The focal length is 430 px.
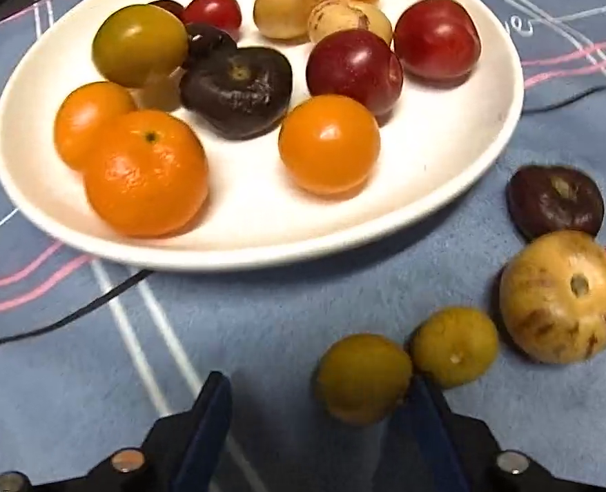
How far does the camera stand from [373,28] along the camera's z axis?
0.173 meters

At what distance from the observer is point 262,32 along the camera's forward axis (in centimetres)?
20.2

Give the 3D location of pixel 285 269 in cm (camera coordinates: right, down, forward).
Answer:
(-0.6, 0.8, 15.1)

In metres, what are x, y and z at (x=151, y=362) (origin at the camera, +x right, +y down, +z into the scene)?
(-0.052, 0.039, 0.133)

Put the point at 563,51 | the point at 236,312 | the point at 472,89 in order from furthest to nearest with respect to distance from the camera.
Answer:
the point at 563,51, the point at 472,89, the point at 236,312

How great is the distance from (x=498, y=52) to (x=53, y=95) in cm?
22.2

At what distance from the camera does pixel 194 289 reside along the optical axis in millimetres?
148

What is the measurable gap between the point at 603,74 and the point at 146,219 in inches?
10.76

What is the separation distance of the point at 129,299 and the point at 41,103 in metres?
0.120

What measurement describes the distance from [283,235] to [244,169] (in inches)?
1.51

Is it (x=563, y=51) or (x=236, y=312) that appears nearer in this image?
(x=236, y=312)

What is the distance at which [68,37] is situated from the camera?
199mm

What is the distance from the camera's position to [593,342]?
0.107 m

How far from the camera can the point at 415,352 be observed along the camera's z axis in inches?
4.74

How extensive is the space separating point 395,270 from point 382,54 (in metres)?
0.084

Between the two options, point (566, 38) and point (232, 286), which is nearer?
point (232, 286)

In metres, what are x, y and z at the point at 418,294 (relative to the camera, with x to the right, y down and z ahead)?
(0.040, 0.017, 0.143)

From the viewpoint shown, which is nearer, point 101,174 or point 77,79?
point 101,174

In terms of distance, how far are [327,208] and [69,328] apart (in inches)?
4.18

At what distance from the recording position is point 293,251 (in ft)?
0.379

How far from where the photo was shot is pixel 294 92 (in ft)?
0.619

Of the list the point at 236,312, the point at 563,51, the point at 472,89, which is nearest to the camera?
the point at 236,312

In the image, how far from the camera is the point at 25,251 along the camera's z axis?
0.157 m
